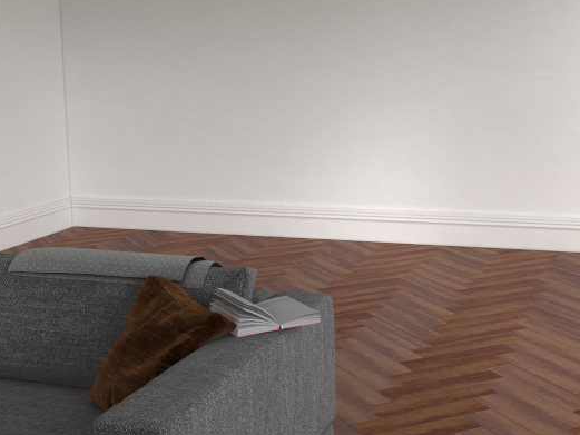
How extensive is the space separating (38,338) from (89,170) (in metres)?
4.78

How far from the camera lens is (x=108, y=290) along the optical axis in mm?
3344

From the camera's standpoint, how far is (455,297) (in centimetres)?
571

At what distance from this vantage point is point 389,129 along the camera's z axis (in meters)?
7.08

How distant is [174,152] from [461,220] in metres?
2.31

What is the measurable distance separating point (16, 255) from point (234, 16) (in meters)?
4.18

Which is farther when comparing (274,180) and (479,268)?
(274,180)

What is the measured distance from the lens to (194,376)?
2612 mm

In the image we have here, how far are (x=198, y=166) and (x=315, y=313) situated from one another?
4557 mm

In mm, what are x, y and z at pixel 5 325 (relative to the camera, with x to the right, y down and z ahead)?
(-985, 371, 3456)

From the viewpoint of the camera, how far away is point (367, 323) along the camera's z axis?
5.27 meters

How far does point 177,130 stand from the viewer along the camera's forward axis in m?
7.70

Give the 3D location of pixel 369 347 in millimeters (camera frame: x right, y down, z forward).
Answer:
(387, 634, 4866)

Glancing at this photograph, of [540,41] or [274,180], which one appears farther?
[274,180]

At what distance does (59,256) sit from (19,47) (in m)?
4.39

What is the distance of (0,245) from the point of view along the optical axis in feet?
24.0

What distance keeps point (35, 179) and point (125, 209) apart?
2.45 ft

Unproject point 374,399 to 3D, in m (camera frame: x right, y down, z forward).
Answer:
(0.36, 0.76, 4.19)

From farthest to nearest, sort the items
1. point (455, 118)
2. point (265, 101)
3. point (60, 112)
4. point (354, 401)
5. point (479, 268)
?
point (60, 112) → point (265, 101) → point (455, 118) → point (479, 268) → point (354, 401)

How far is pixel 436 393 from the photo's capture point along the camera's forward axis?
13.9 feet

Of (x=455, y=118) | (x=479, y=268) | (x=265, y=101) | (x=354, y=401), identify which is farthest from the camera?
(x=265, y=101)

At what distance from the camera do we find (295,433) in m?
3.11

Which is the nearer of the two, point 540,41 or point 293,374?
point 293,374
